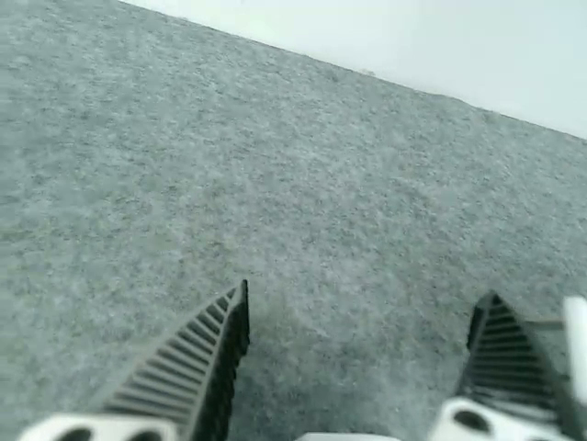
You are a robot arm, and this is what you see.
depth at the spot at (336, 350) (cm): 19
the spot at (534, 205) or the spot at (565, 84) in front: spot at (534, 205)
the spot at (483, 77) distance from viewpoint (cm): 33
